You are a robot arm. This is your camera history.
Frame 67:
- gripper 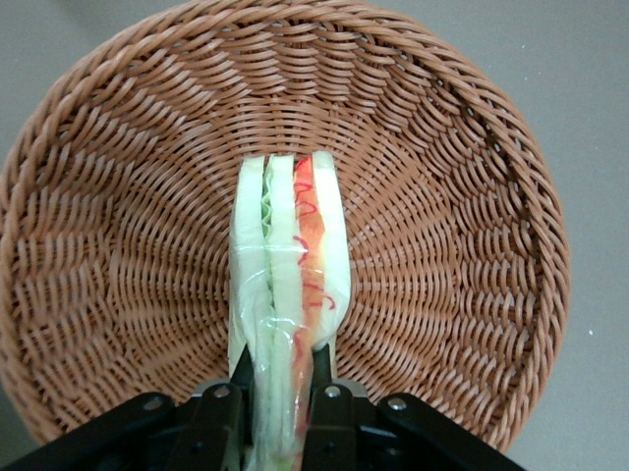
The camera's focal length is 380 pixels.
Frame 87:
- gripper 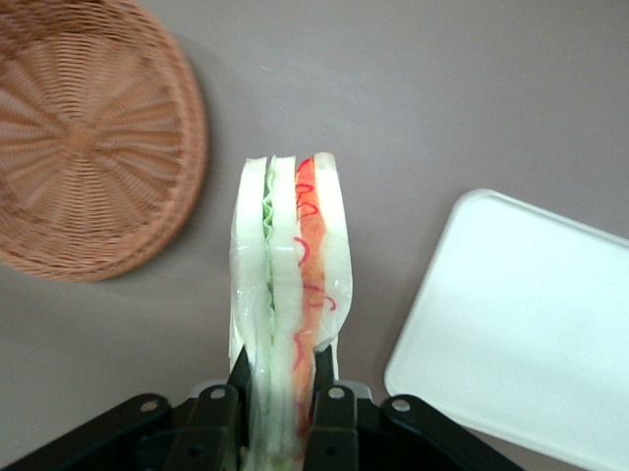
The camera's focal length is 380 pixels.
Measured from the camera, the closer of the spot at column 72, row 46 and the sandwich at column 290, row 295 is the sandwich at column 290, row 295.
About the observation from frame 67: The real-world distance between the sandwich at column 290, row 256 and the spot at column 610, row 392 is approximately 26.3 cm.
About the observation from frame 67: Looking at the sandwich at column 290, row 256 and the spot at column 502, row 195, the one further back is the spot at column 502, row 195.
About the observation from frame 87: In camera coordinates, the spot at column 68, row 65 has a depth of 39.5 cm.
